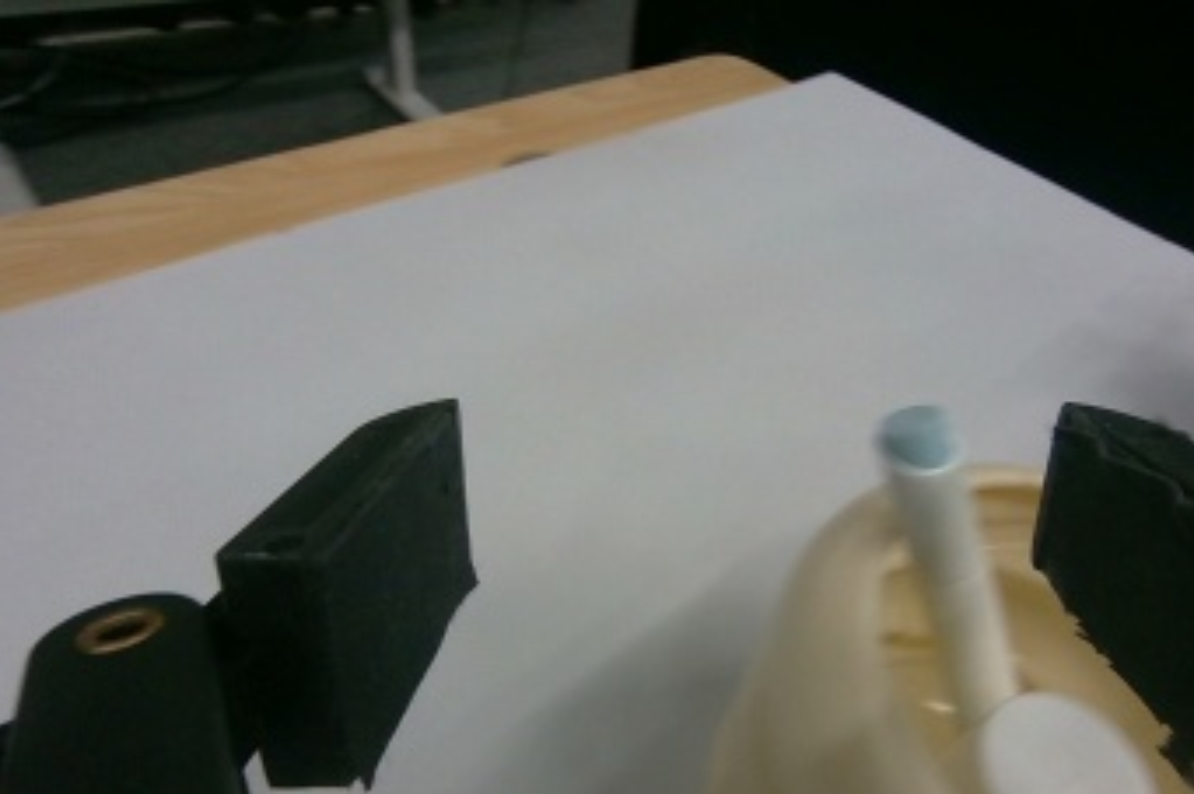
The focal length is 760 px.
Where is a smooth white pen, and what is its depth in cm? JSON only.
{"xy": [922, 456], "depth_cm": 12.0}
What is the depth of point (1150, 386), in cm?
34.7
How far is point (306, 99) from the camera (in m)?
1.646
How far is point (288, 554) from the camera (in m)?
0.063
